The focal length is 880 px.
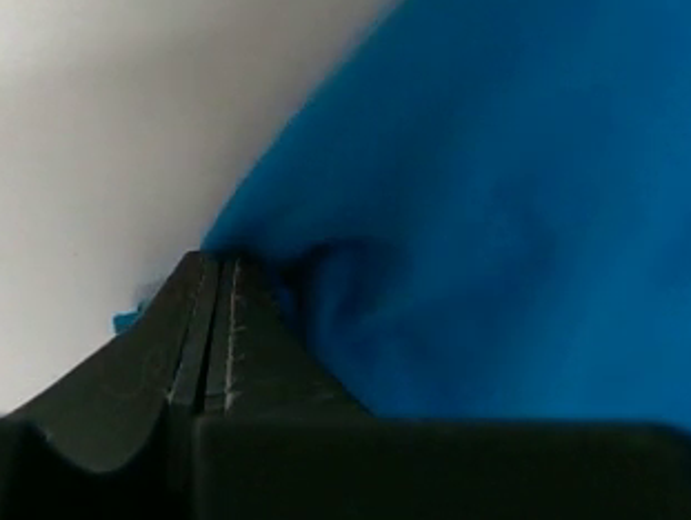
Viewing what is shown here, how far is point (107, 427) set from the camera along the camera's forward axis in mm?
76

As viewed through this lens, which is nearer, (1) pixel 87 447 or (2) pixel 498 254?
(1) pixel 87 447

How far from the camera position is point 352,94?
124mm

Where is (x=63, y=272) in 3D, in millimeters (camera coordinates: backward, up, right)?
(-157, -2, -52)

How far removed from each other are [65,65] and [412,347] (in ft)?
0.249

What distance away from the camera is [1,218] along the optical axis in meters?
0.147

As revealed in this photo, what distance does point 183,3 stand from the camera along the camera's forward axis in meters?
0.114

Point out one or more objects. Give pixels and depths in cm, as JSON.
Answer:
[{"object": "blue cloth", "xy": [627, 127], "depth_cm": 12.9}]

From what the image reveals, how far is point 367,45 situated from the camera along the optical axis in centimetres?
11.8

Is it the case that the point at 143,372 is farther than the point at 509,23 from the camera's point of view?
No

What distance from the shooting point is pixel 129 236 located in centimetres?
14.8

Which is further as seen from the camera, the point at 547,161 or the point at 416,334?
the point at 416,334

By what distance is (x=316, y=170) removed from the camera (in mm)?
134

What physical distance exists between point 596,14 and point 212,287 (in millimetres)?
64

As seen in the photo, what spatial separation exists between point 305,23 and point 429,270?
0.050 meters

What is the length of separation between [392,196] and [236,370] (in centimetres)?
5.3

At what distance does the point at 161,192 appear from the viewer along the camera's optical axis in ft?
0.460

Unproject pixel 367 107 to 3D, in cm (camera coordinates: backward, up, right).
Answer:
(-12.6, 2.2, 0.3)
